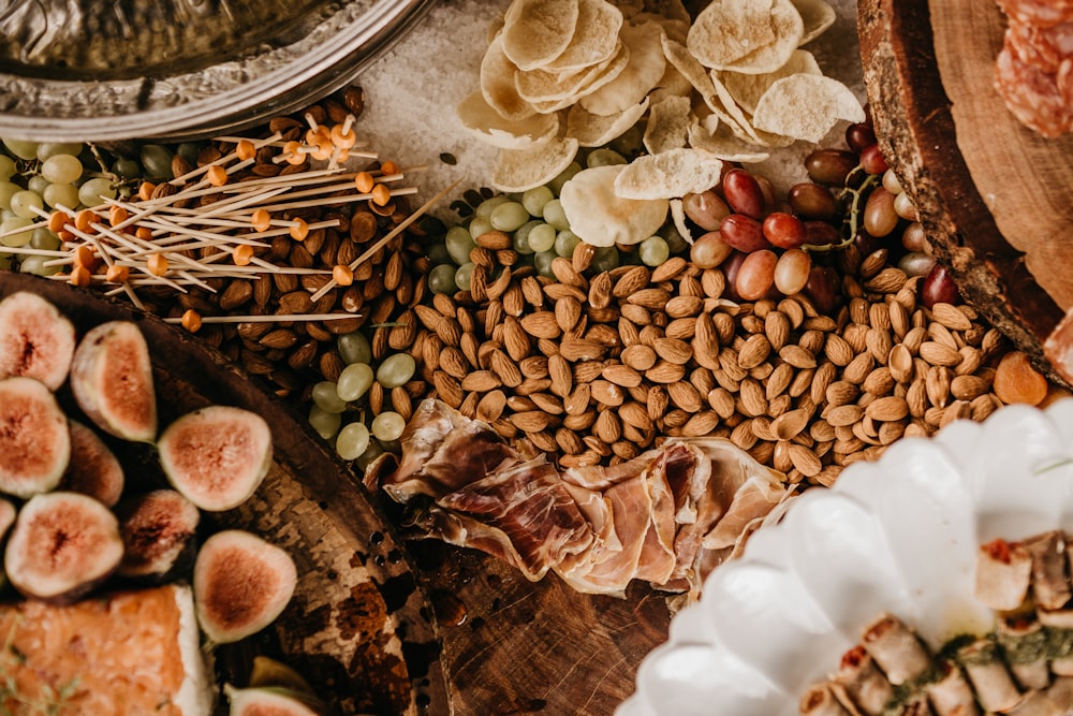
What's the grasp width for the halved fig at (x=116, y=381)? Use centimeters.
About 3.7cm
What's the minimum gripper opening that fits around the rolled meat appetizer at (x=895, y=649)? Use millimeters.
About 19mm
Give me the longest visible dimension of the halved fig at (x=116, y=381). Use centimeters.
About 5.4cm
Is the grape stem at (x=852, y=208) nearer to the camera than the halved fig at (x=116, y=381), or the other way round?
The halved fig
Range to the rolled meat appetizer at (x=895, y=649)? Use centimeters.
About 45.1cm
